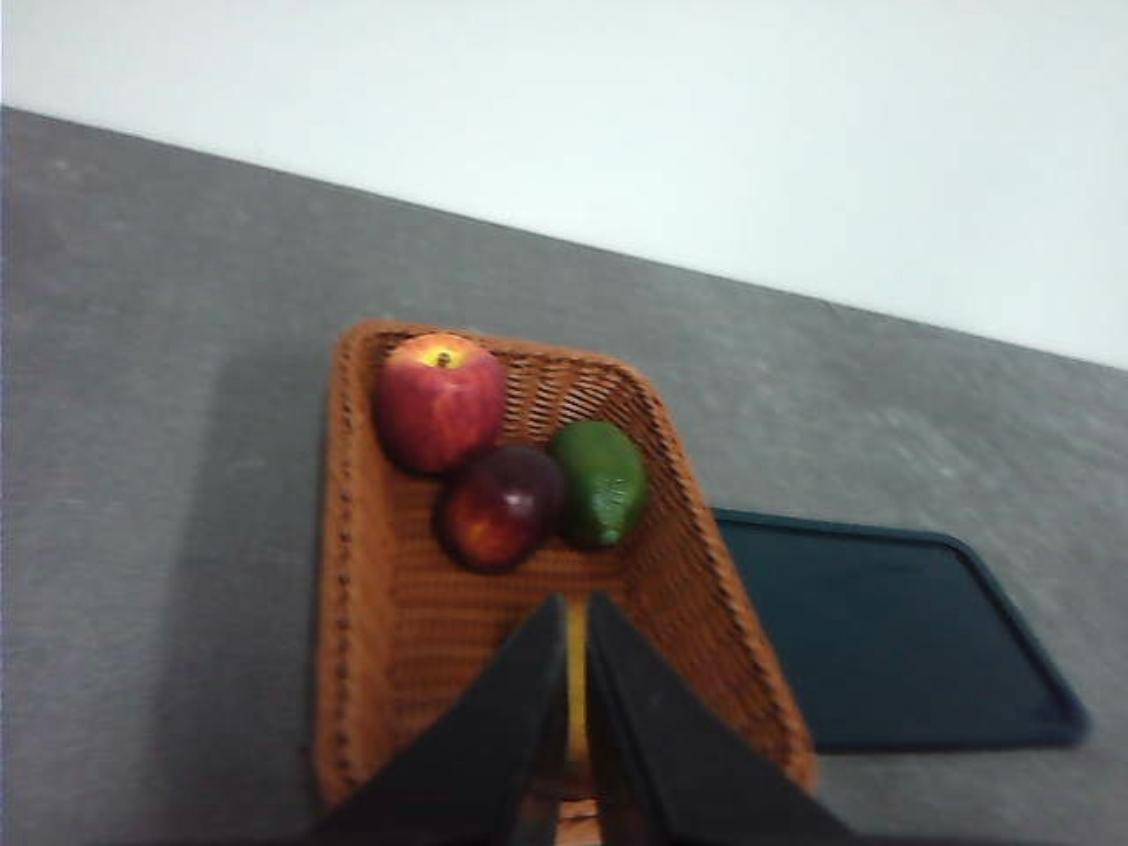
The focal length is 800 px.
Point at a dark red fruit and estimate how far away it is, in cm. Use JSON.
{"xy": [503, 504], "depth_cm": 37.6}
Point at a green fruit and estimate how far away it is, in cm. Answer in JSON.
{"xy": [600, 482], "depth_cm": 41.8}
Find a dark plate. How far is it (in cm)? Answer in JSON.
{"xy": [890, 628], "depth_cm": 49.6}
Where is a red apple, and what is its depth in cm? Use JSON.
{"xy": [437, 399], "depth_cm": 40.4}
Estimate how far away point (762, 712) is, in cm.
34.1
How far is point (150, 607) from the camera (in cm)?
34.4
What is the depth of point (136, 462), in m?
0.40
